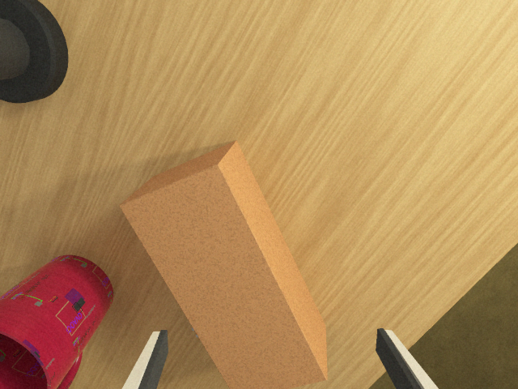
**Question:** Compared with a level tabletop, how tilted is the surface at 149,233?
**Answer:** Approx. 0 deg

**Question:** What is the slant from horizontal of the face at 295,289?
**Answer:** Approx. 90 deg

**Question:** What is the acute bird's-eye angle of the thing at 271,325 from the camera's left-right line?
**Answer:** Approx. 65 deg

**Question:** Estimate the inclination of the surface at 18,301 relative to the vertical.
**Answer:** Approx. 2 deg

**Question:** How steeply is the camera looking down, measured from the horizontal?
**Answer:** Approx. 67 deg

